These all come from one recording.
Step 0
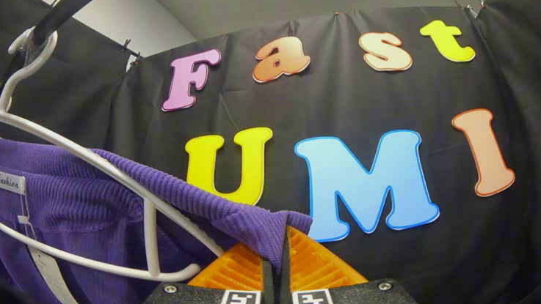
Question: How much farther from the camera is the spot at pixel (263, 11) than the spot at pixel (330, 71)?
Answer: 126.0 cm

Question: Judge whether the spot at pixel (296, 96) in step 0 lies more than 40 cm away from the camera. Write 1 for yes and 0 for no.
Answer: 1

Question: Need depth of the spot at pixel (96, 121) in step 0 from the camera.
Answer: 89.8 cm

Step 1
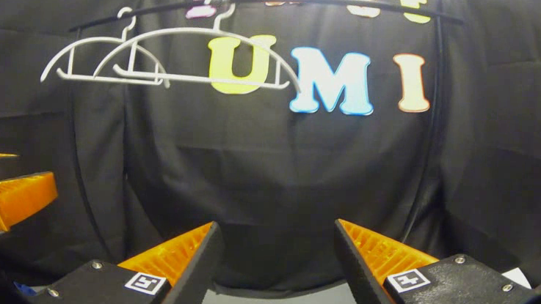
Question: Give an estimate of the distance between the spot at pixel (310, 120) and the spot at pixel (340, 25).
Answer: 52.6 cm

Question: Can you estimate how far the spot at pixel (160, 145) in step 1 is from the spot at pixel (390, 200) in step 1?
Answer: 106.3 cm

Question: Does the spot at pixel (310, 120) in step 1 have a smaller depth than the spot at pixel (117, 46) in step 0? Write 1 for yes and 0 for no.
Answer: 1

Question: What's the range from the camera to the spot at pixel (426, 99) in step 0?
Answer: 56.5 cm

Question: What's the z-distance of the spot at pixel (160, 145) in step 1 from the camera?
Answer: 93.7 cm

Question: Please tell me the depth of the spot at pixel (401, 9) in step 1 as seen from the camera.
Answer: 29.7 cm

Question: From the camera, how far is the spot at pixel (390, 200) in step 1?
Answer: 98.7 cm

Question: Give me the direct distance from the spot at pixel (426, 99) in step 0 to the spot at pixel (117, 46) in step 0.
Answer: 153.1 cm

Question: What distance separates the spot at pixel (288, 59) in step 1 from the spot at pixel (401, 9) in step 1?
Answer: 66.1 cm

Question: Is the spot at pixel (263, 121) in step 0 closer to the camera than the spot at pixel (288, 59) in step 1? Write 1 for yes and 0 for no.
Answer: 1

